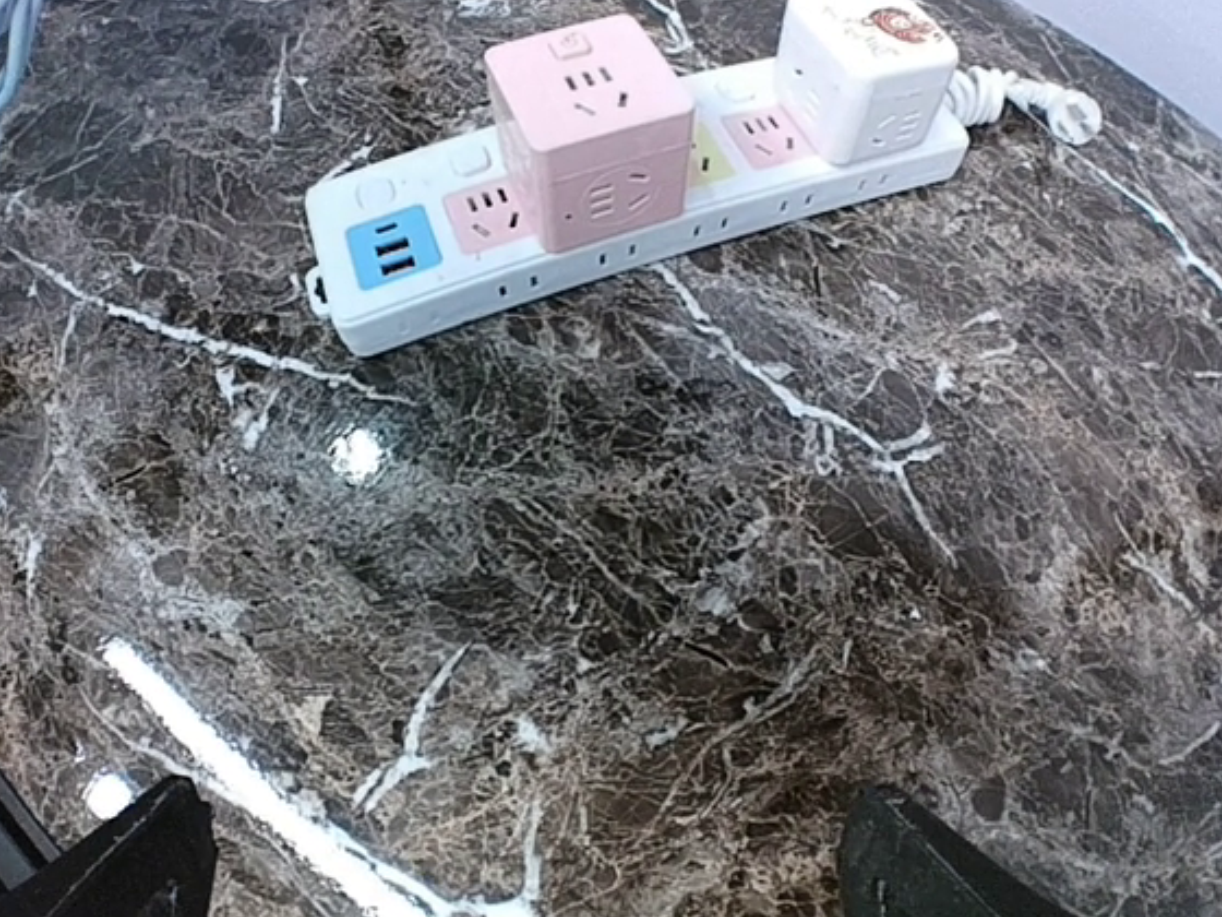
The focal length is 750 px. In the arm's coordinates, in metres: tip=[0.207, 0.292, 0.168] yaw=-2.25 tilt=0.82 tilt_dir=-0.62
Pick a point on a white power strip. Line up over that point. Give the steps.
White power strip: at (400, 276)
Going straight down, the gripper lands at: (561, 773)
Gap right in the image ≈ -0.058 m
Gap up in the image ≈ 0.180 m
Image right, in the arm's axes = (cos(yaw), sin(yaw)) = (cos(-2.25), sin(-2.25)) = (-0.628, -0.778)
Image up, in the arm's axes = (-sin(yaw), cos(yaw)) = (0.778, -0.628)
Move = gap right · image right + gap up · image up = -0.058 · (-0.628, -0.778) + 0.180 · (0.778, -0.628) = (0.176, -0.068) m
Target = tip + move = (0.207, 0.292) + (0.176, -0.068) = (0.383, 0.224) m
Distance to move = √(0.176² + (-0.068)²) = 0.189 m
Lined up before the move (within 0.02 m)? 0.189 ≥ 0.02, so no
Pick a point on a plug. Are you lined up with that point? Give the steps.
Plug: at (865, 64)
Going straight down, the gripper lands at: (561, 773)
Gap right in the image ≈ 0.120 m
Gap up in the image ≈ 0.232 m
Image right, in the arm's axes = (cos(yaw), sin(yaw)) = (cos(-2.25), sin(-2.25)) = (-0.628, -0.778)
Image up, in the arm's axes = (-sin(yaw), cos(yaw)) = (0.778, -0.628)
Move = gap right · image right + gap up · image up = 0.120 · (-0.628, -0.778) + 0.232 · (0.778, -0.628) = (0.105, -0.239) m
Target = tip + move = (0.207, 0.292) + (0.105, -0.239) = (0.312, 0.053) m
Distance to move = √(0.105² + (-0.239)²) = 0.261 m
Lined up (within 0.02 m)? 0.261 ≥ 0.02, so no
